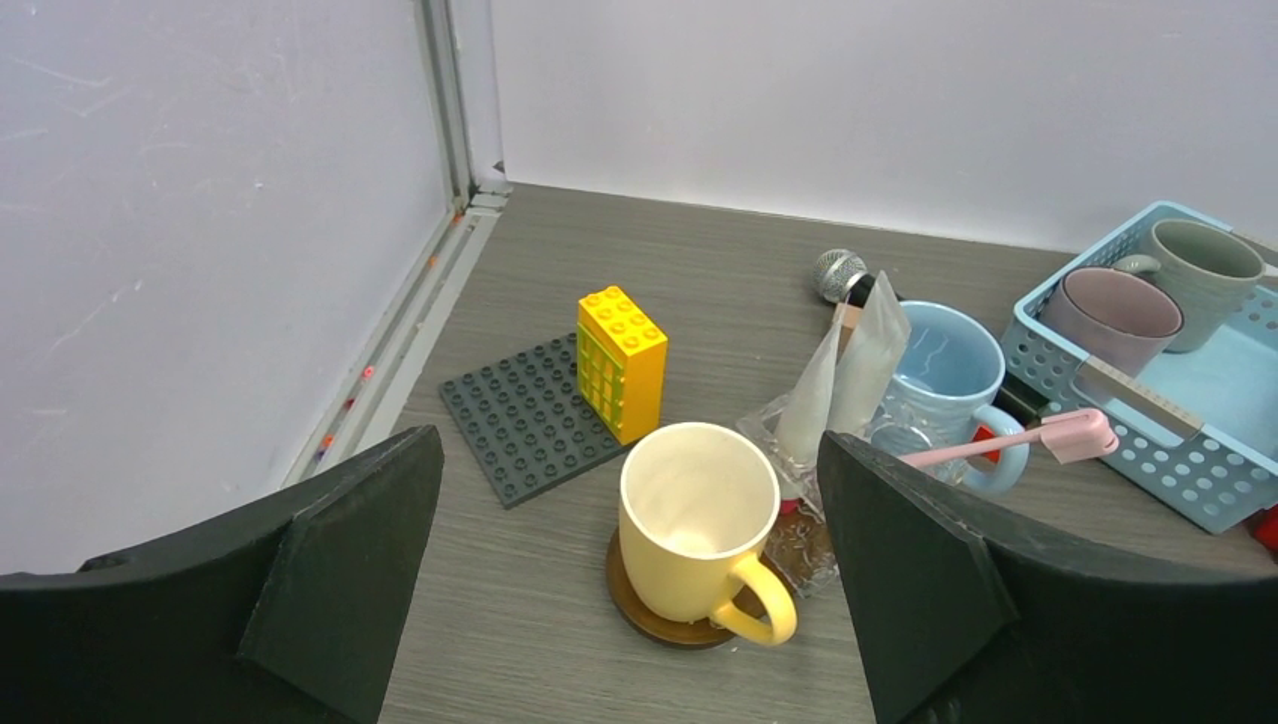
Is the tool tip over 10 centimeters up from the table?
yes

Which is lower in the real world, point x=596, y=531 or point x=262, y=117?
point x=596, y=531

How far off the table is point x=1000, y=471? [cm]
7.6 centimeters

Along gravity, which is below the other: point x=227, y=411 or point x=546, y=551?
point x=546, y=551

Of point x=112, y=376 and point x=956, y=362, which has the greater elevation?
point x=112, y=376

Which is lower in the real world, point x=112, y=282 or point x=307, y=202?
point x=307, y=202

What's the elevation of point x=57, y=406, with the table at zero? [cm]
14.7 centimeters

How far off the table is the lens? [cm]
40.5 centimeters

